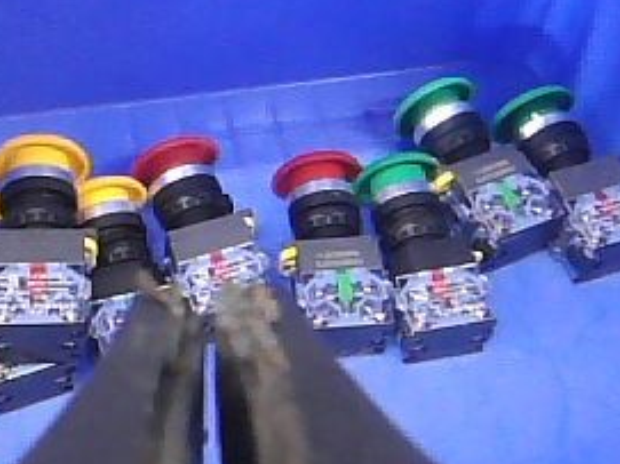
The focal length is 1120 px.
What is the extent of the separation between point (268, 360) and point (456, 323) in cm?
33.1

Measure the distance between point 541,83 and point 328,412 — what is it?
0.457m

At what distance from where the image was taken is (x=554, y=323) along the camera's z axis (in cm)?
46.8

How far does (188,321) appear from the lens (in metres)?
0.123

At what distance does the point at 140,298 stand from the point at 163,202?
1.045 ft

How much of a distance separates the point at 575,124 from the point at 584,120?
2.6 centimetres

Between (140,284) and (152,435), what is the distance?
0.335 metres

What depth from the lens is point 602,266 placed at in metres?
0.476

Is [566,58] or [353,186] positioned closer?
[353,186]

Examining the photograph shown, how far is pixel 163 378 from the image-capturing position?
10.7cm

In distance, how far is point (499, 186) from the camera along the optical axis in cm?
46.7

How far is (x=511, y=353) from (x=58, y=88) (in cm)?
21.7

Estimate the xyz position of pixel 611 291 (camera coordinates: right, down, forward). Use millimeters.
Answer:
(123, 23, 481)

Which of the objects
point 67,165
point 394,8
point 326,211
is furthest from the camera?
point 394,8

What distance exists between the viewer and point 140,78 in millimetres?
488

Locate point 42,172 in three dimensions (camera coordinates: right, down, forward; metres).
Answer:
(-0.099, -0.021, 0.408)

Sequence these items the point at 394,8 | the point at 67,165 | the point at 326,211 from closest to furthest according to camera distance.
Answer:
the point at 67,165, the point at 326,211, the point at 394,8

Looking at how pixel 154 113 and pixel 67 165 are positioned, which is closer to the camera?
pixel 67 165

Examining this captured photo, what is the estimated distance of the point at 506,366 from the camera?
0.454 meters

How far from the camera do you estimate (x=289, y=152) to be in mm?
498

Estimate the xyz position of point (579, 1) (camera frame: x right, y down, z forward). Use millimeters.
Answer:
(118, -101, 498)

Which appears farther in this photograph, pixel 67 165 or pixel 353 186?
pixel 353 186

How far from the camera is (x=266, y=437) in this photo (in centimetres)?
9.4
